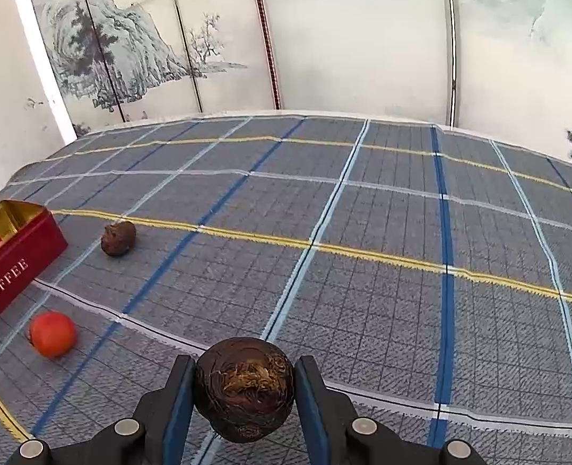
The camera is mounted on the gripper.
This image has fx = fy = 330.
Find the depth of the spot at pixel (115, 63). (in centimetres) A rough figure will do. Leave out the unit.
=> 124
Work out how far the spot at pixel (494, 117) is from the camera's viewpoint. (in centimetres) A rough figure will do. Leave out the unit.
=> 65
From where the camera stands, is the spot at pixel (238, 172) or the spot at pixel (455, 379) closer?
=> spot at pixel (455, 379)
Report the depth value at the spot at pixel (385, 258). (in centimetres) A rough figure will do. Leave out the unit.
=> 23
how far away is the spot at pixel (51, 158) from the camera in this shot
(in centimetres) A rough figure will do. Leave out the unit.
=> 64
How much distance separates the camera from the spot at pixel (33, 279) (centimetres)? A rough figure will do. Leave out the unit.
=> 25
